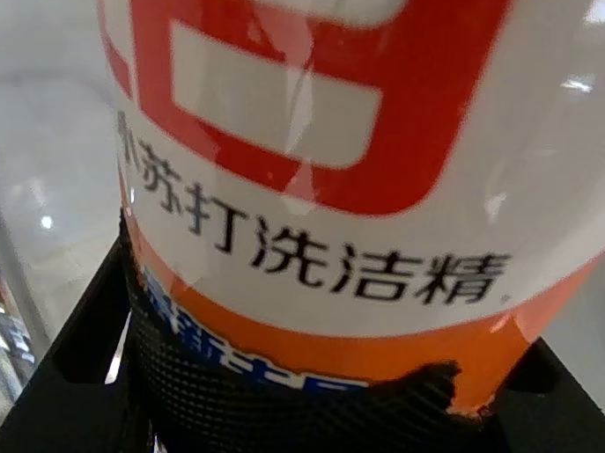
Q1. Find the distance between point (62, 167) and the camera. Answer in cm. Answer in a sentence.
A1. I'd say 46.9 cm.

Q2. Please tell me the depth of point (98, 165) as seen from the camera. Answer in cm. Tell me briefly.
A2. 49.3 cm.

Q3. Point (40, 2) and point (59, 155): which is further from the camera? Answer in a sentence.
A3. Point (59, 155) sits farther back.

